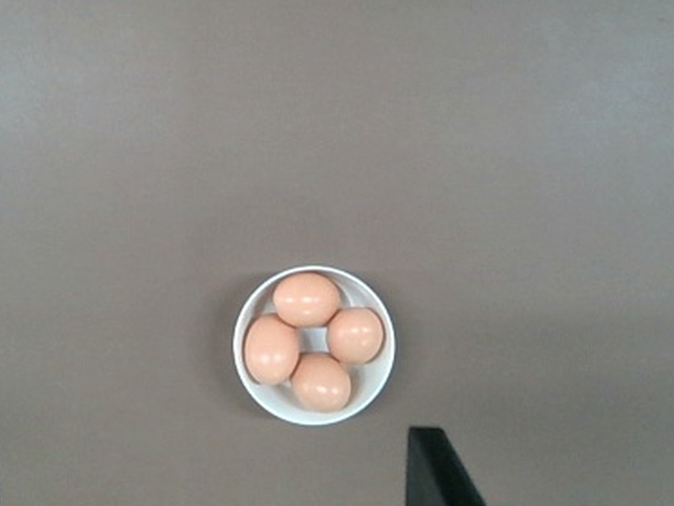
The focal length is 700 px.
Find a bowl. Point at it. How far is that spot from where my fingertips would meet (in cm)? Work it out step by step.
Where the fingertips would meet: at (207, 441), depth ≈ 16.4 cm
Bowl: at (371, 374), depth ≈ 52.9 cm
Forward = object depth - fingertip depth = 52.9 - 16.4 = 36.5 cm
Right of the fingertips ≈ 10.0 cm
Down from the fingertips ≈ 8.3 cm
Distance = sqrt(forward^2 + right^2 + down^2) = sqrt(36.5^2 + 10.0^2 + 8.3^2) = 38.7 cm
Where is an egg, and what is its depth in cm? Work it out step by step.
Position in the image: (308, 297)
Opposite edges: (273, 299), (340, 299)
Apparent span = 340 - 273 = 67 px
Real span ≈ 5.1 cm
Distance = focal length * real span / apparent span = 700 * 5.1 / 67 = 53.3 cm
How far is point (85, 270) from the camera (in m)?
0.570
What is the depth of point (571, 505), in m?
0.568
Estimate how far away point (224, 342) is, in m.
0.570
